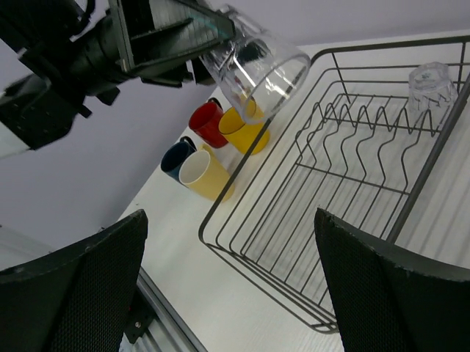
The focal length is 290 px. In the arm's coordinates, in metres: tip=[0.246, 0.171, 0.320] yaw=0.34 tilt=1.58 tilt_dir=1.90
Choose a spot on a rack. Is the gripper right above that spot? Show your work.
Rack: at (353, 155)
Spot straight below the gripper: (371, 332)
Error right in the image: about 0.055 m, ignoring height (the point only appears left of the landing spot because of the viewpoint)
Error up in the image: about 0.263 m
Image right, in the arm's axes = (cos(yaw), sin(yaw)) = (cos(0.34), sin(0.34)) = (0.943, 0.333)
Image up, in the arm's axes = (-sin(yaw), cos(yaw)) = (-0.333, 0.943)
Move = error right * image right + error up * image up = 0.055 * (0.943, 0.333) + 0.263 * (-0.333, 0.943) = (-0.036, 0.266) m
Goal = tip + move = (0.246, 0.171) + (-0.036, 0.266) = (0.210, 0.437) m
Length of the move = sqrt((-0.036)^2 + 0.266^2) = 0.268 m
Lined up (within 0.02 m)? 0.268 >= 0.02, so no
